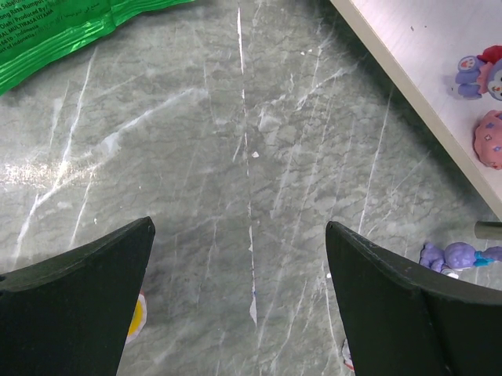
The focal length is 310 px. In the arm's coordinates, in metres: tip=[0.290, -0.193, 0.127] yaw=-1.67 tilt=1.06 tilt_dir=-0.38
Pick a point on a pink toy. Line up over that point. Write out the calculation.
Pink toy: at (489, 131)
Where the gripper would land: (181, 225)
Gap right in the picture ~ 0.273 m
Gap up in the picture ~ 0.095 m
Picture right, in the arm's axes = (cos(yaw), sin(yaw)) = (cos(-1.67), sin(-1.67)) = (-0.099, -0.995)
Picture up, in the arm's axes = (-sin(yaw), cos(yaw)) = (0.995, -0.099)
Move = gap right * picture right + gap up * picture up = 0.273 * (-0.099, -0.995) + 0.095 * (0.995, -0.099) = (0.067, -0.281) m
Target = tip + move = (0.290, -0.193) + (0.067, -0.281) = (0.357, -0.474) m
Length of the move = sqrt(0.067**2 + (-0.281)**2) = 0.289 m
Lined up already (within 0.02 m)? 0.289 >= 0.02, so no
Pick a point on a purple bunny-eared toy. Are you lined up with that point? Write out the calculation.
Purple bunny-eared toy: at (478, 77)
Where the gripper would land: (181, 225)
Gap right in the picture ~ 0.225 m
Gap up in the picture ~ 0.130 m
Picture right, in the arm's axes = (cos(yaw), sin(yaw)) = (cos(-1.67), sin(-1.67)) = (-0.099, -0.995)
Picture up, in the arm's axes = (-sin(yaw), cos(yaw)) = (0.995, -0.099)
Move = gap right * picture right + gap up * picture up = 0.225 * (-0.099, -0.995) + 0.130 * (0.995, -0.099) = (0.107, -0.237) m
Target = tip + move = (0.290, -0.193) + (0.107, -0.237) = (0.397, -0.430) m
Length of the move = sqrt(0.107**2 + (-0.237)**2) = 0.260 m
Lined up (within 0.02 m)? 0.260 >= 0.02, so no
